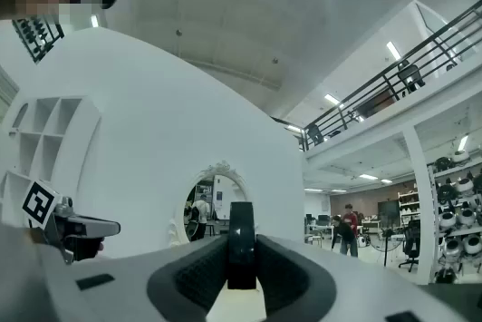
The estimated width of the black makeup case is 0.8 inches.
